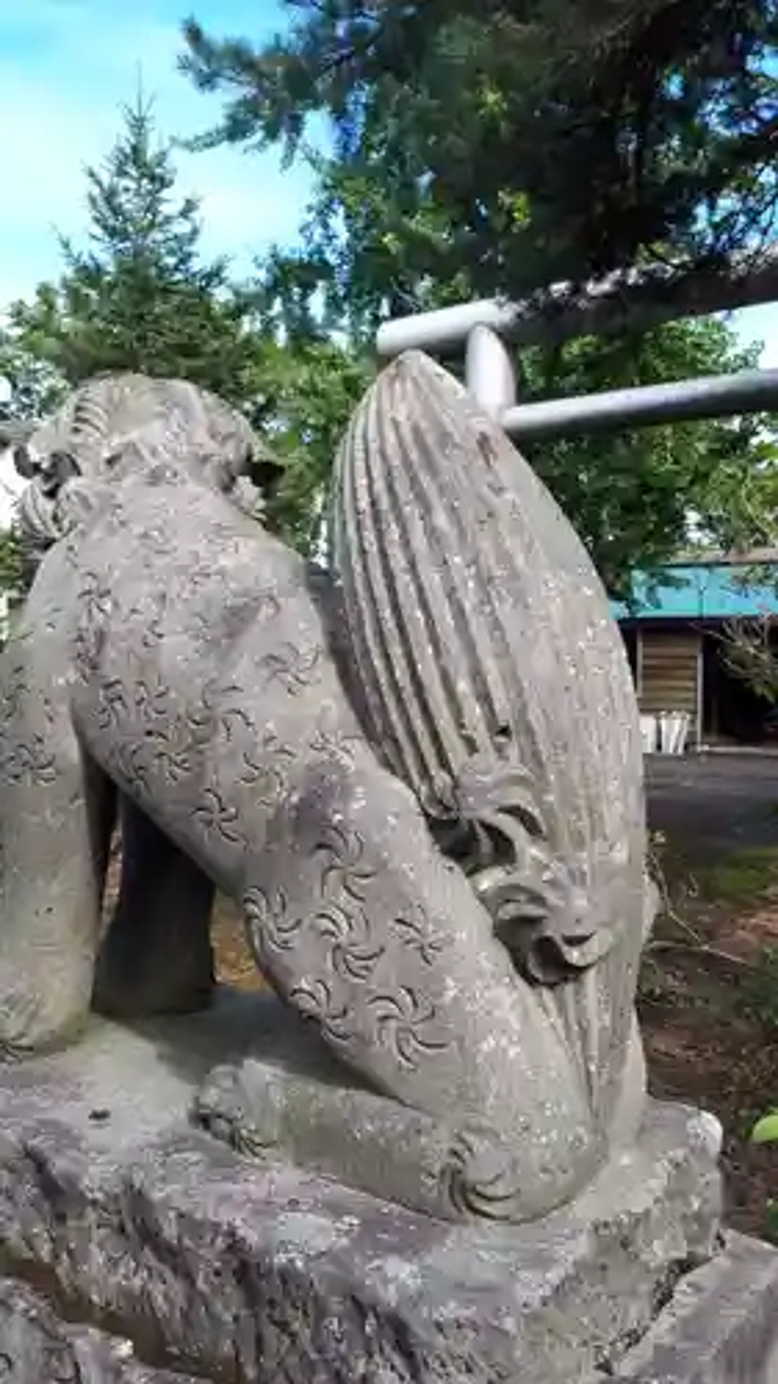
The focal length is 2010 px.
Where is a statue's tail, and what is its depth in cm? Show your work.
Location: (499, 690)
Opposite edges: (394, 363), (604, 1111)
Apparent span = √((604 - 394)² + (1111 - 363)²) = 777 px
Actual span ≈ 70.0 cm
Distance = focal length · actual span / apparent span = 2010 · 70.0 / 777 = 181.1 cm
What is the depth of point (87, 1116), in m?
1.909
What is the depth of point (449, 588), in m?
1.819
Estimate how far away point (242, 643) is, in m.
1.897
